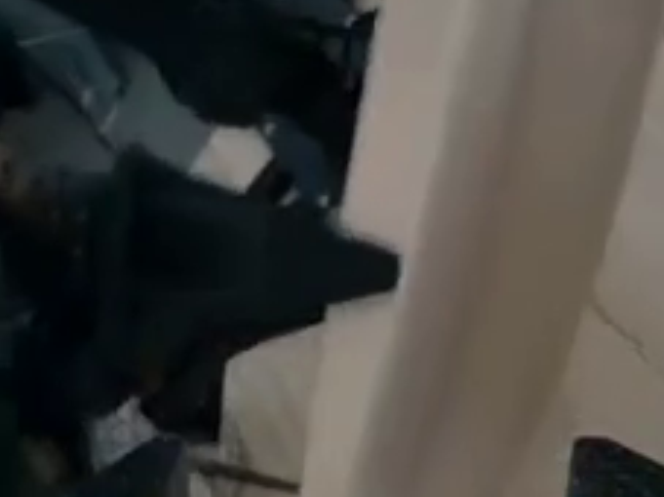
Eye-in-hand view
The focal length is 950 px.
the point at <214, 77> observed depth	0.60 m
which nearer the point at <168, 296> vs the point at <197, 48>	the point at <168, 296>
farther object (the point at <153, 483> | the point at <83, 296>)	the point at <83, 296>
the point at <214, 77> to the point at <83, 296> dist	0.38 m
the point at <13, 267> camera range	0.22 m
